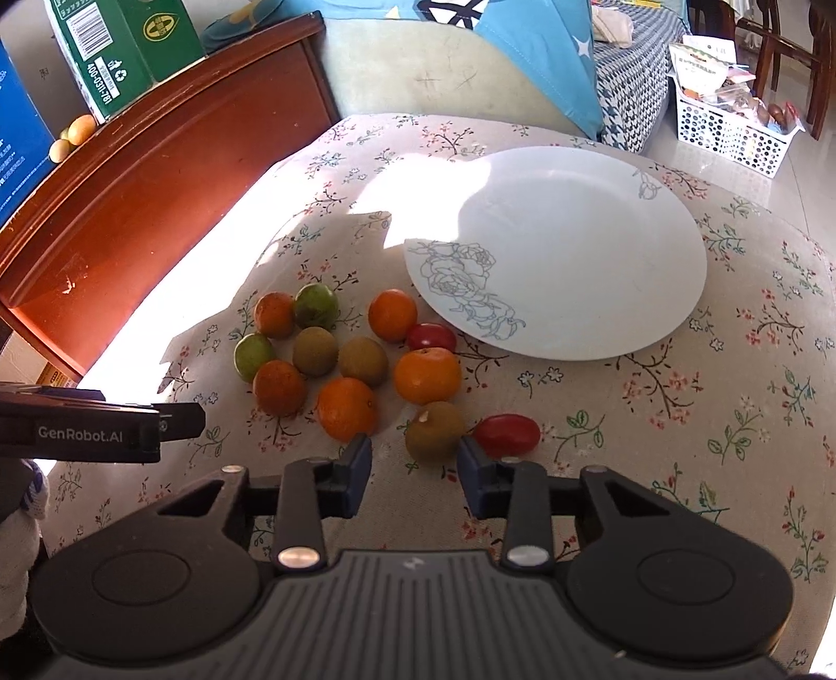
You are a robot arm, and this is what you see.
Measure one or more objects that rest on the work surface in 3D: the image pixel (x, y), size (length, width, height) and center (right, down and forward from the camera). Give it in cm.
small orange fruit: [346, 407], [2.9, 2.8, 2.6], [-3.3, 3.8, 19.2] cm
small orange fruit: [424, 376], [3.2, 2.5, 2.4], [0.6, 2.1, 19.4] cm
small orange fruit: [279, 390], [2.9, 2.6, 2.5], [-7.7, 3.0, 21.0] cm
small orange fruit: [393, 313], [2.6, 2.5, 2.2], [-1.4, -1.1, 22.3] cm
brown round fruit: [315, 350], [2.6, 2.5, 1.9], [-5.8, 0.9, 22.3] cm
white plate: [563, 253], [19.6, 19.4, 1.6], [9.5, -7.0, 23.9] cm
green round fruit: [315, 304], [2.7, 2.4, 2.3], [-6.2, -1.8, 24.1] cm

